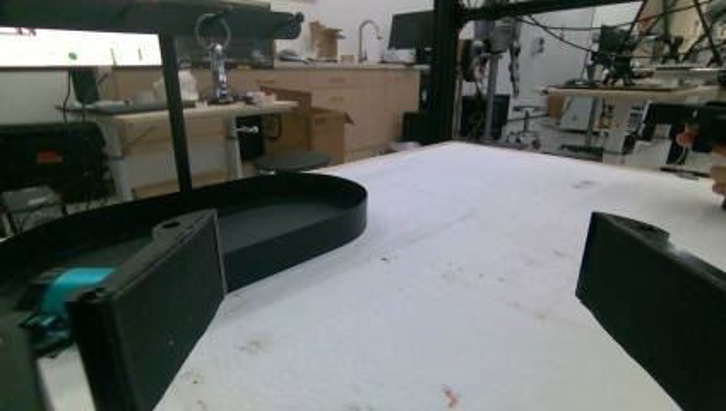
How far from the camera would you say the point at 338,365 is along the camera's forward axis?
19.4 centimetres

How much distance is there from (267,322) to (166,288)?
0.561ft

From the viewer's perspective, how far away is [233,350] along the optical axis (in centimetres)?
20.4

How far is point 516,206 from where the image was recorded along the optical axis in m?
0.421

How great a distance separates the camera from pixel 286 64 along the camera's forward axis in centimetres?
257.6

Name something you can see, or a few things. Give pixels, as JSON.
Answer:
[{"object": "tray", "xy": [283, 223]}]

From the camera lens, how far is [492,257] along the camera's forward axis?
30.5 centimetres

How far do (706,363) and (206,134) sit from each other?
6.762 ft

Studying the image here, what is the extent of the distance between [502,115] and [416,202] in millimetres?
3755

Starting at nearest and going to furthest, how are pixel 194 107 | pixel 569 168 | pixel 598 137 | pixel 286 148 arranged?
pixel 569 168
pixel 194 107
pixel 286 148
pixel 598 137

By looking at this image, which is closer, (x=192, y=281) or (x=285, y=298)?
(x=192, y=281)

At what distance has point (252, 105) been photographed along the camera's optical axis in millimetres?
1661

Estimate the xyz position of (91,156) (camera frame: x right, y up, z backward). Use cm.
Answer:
(-156.9, 28.2, -212.9)

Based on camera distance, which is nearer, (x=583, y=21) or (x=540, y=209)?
(x=540, y=209)

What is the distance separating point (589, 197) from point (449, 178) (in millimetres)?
174

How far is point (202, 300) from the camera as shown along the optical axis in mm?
79

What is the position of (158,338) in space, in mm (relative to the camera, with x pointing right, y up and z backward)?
(-35, -23, -63)

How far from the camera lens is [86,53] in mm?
1372
